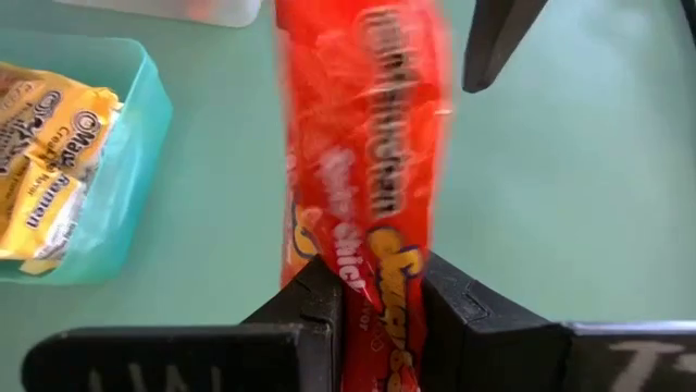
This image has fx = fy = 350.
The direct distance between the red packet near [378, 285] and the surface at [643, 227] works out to 32 cm.
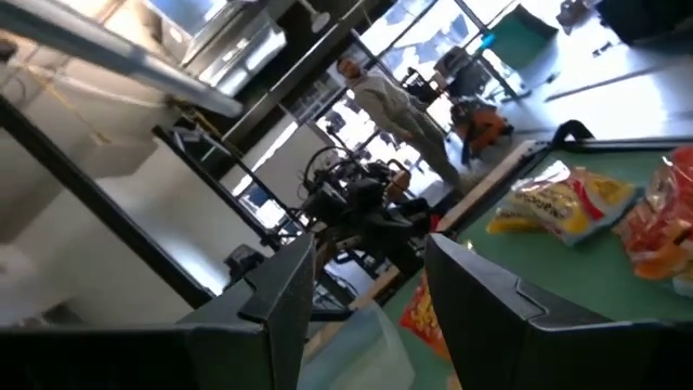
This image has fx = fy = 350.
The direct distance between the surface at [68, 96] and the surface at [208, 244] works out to 160 cm.
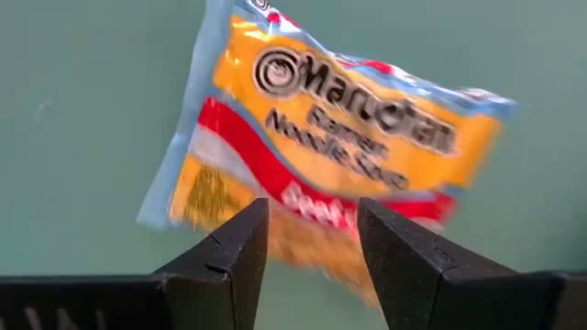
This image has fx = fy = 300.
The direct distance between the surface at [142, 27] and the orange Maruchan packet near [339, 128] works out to 13 cm.
